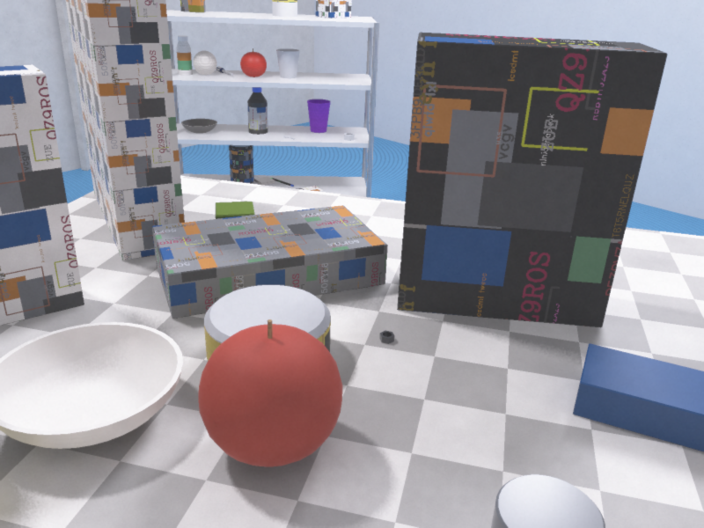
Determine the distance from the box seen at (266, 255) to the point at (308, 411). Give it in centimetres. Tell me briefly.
About 20.7 centimeters, straight-line.
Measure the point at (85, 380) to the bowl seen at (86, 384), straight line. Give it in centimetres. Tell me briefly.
~0.4 centimeters
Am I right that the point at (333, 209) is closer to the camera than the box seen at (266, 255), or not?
No
